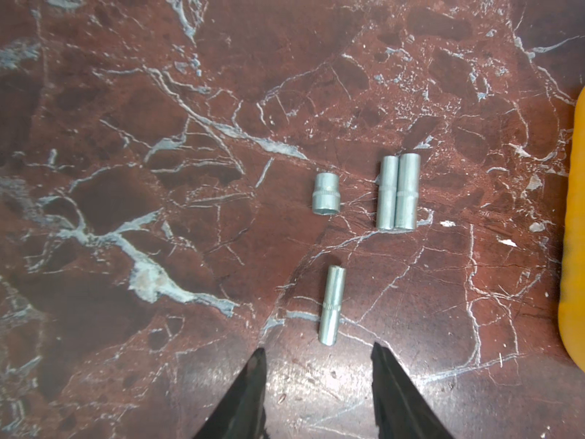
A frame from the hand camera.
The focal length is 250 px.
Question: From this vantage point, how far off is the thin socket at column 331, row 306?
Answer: 0.155 m

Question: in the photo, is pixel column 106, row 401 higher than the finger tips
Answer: No

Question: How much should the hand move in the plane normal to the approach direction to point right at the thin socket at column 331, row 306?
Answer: Right 0.007 m and down 0.028 m

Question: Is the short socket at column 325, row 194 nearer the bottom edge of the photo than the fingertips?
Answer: No

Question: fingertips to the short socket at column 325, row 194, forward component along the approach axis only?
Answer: 0.080 m

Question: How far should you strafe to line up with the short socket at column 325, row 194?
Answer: Right 0.003 m

